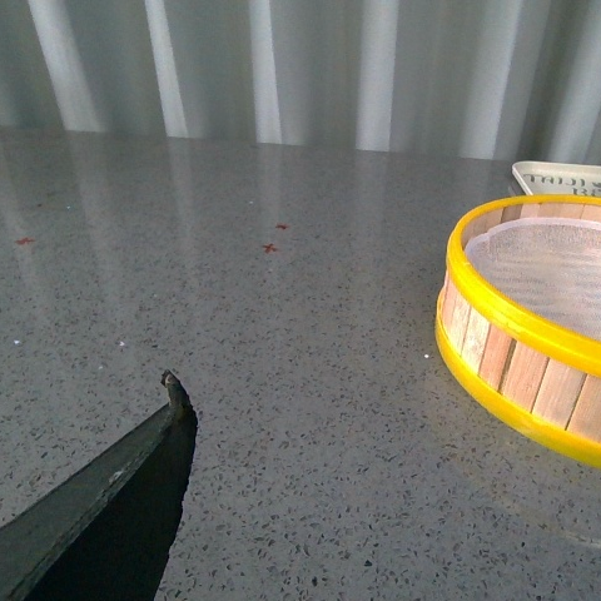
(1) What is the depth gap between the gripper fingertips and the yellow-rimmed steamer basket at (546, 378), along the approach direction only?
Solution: 11.2 centimeters from the fingertips.
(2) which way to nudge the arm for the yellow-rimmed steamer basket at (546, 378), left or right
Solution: The answer is right.
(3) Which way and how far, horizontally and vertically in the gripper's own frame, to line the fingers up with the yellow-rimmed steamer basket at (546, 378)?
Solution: You'd move 8.3 centimeters right and 8.0 centimeters down.
